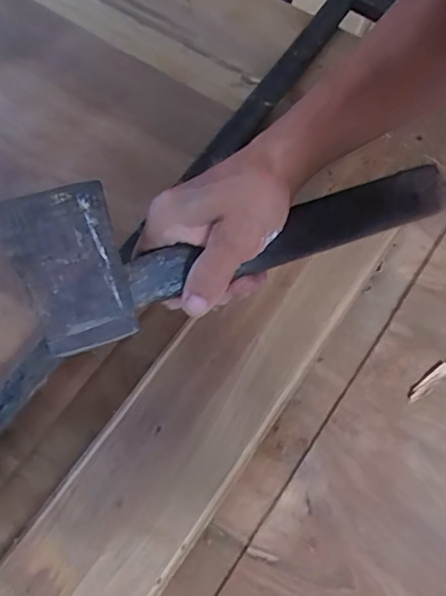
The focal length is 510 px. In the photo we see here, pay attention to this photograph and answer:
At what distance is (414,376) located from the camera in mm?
466

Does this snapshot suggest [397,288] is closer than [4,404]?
No

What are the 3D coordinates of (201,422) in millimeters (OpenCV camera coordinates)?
(-19, 109, 451)

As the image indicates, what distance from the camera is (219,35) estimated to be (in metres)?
0.629

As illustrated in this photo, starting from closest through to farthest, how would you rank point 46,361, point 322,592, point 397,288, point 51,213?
1. point 51,213
2. point 322,592
3. point 46,361
4. point 397,288

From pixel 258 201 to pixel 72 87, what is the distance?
0.360 metres

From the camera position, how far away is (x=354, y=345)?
482 millimetres

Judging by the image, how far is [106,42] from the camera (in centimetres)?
60.6

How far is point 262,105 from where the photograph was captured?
1.854 ft

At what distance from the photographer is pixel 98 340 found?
1.077 feet

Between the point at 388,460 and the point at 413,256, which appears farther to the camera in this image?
the point at 413,256

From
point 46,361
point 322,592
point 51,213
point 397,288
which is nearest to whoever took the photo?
point 51,213

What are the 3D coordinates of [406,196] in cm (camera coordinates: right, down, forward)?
(14.5, -8.0, 40.7)

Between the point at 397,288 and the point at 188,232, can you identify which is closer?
the point at 188,232

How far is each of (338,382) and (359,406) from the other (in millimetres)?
27

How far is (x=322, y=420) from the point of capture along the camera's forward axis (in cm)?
46.1

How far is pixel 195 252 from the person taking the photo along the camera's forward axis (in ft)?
1.159

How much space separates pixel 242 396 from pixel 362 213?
0.188 m

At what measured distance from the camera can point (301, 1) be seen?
1296 millimetres

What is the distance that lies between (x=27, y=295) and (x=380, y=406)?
31.1cm

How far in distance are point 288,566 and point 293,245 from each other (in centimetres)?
25.4

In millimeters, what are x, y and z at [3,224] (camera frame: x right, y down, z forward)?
(-142, -47, 330)

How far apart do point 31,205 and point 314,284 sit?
26.6cm
